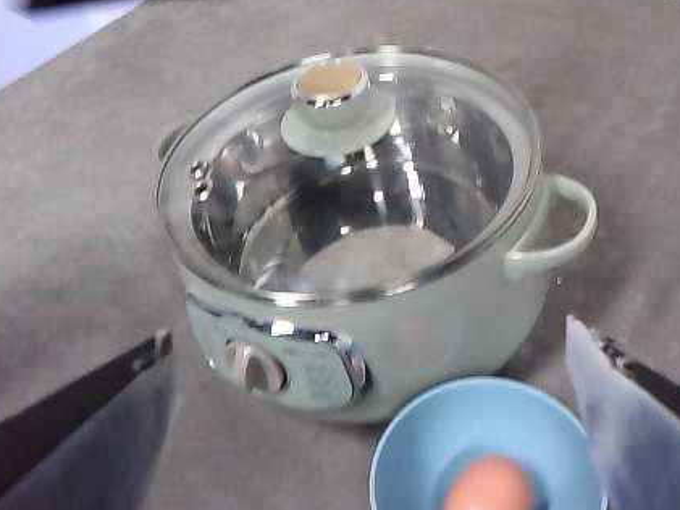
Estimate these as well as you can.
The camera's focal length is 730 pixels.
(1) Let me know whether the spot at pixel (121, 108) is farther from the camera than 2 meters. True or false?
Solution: False.
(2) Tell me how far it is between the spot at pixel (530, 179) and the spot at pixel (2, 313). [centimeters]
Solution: Looks like 44.2 centimeters.
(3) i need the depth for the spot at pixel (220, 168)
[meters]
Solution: 0.492 meters, roughly.
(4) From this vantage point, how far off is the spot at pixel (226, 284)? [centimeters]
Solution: Close to 40.5 centimeters.
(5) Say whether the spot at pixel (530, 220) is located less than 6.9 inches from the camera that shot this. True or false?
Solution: False.
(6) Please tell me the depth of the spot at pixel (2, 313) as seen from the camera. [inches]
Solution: Maybe 24.1 inches.
